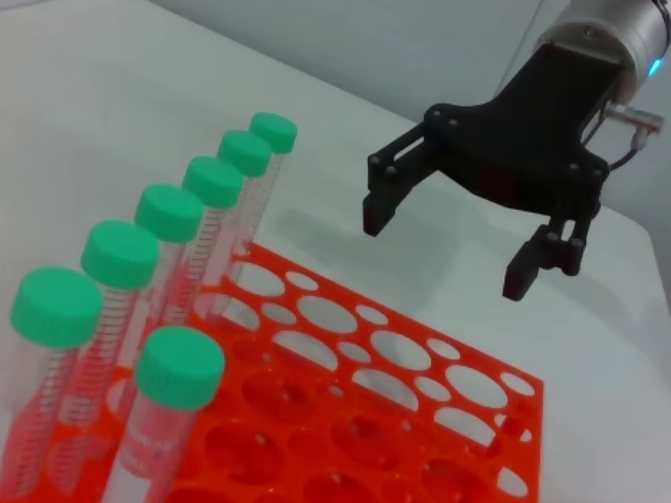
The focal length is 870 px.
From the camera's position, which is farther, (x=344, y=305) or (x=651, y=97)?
(x=651, y=97)

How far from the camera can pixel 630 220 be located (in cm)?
88.0

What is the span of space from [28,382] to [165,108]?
0.473 metres

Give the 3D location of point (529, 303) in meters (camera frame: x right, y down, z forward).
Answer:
(0.135, 0.037, 0.619)

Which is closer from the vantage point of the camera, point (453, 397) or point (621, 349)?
point (453, 397)

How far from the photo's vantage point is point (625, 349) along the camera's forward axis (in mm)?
615

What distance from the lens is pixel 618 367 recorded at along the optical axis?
0.585 metres

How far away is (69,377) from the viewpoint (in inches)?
9.15

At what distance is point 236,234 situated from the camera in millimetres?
369

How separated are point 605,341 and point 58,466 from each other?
439 mm

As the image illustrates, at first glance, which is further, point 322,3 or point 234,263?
point 322,3

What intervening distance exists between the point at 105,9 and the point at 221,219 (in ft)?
1.884

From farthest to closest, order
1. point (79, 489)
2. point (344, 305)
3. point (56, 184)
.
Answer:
point (56, 184)
point (344, 305)
point (79, 489)

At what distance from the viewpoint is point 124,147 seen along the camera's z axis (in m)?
0.585

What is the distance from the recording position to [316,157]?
708 mm

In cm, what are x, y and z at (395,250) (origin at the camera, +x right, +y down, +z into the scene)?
(4.2, -0.1, 60.9)

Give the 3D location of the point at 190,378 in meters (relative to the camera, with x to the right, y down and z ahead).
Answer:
(-0.035, 0.031, 0.211)

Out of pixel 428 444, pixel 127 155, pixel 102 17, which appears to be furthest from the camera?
pixel 102 17

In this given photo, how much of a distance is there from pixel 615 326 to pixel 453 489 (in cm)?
33.7

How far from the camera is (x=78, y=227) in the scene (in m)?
0.476

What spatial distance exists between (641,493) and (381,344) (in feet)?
0.504

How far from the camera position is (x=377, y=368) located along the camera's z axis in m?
0.366

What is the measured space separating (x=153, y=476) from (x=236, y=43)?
2.371ft
